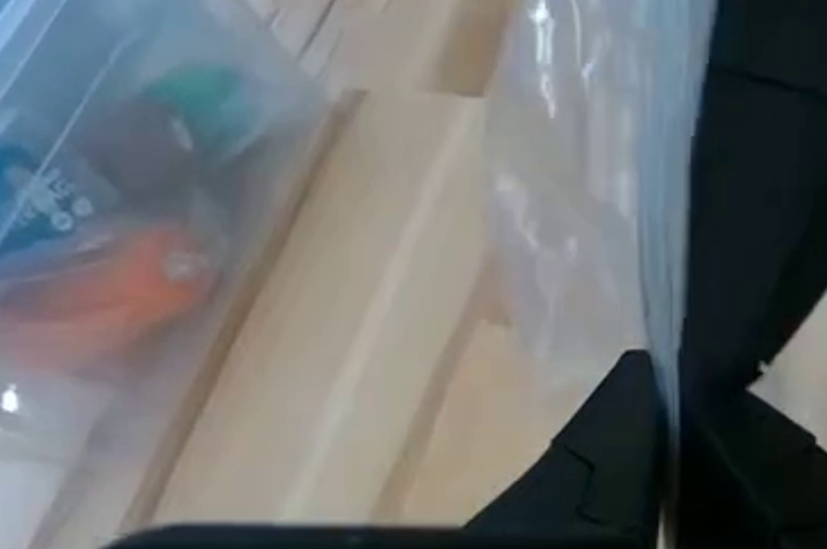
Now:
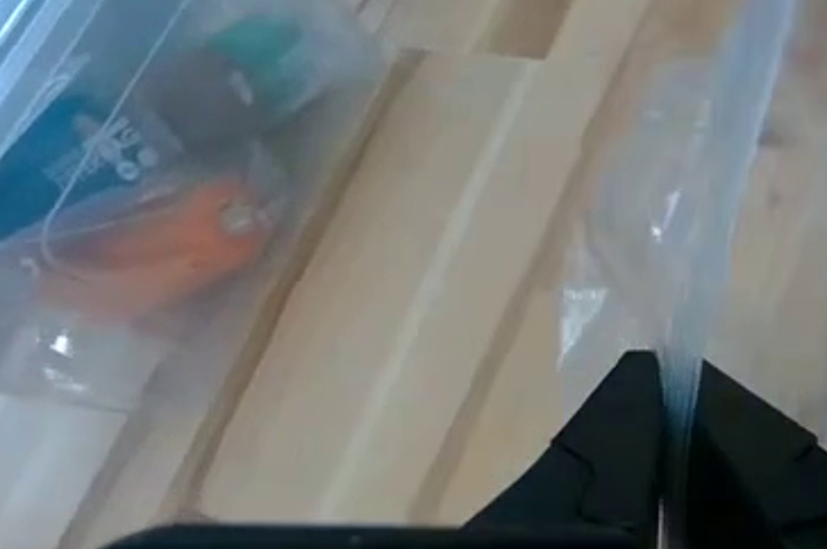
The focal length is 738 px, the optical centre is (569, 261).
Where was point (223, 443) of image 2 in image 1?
[167, 491]
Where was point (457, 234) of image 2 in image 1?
[399, 272]
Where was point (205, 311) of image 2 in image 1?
[148, 359]
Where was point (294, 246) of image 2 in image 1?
[237, 289]
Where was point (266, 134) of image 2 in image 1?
[207, 180]
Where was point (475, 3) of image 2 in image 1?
[414, 45]
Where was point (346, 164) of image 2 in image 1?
[289, 206]
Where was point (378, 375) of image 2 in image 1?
[322, 415]
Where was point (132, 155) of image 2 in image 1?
[67, 205]
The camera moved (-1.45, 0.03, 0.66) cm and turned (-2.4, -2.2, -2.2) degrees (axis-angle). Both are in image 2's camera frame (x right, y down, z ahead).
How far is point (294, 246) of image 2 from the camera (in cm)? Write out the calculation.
Same point in image 1: (237, 289)
Lens distortion: small
Corrected for the turn = (237, 289) rotated by (2.4, 2.2, 2.2) degrees = (270, 246)
Shift in x = 270 - 294 = -24 px
Pixels from centre = 270 - 569 = -299 px
Depth = (focal length * move right - pixels from centre * move ahead) / shift = (738 * (-1.45) - (-299) * 0.66) / (-24) = (-1070.1 - (-197.34)) / (-24) = -872.76 / (-24) = 36.4 cm
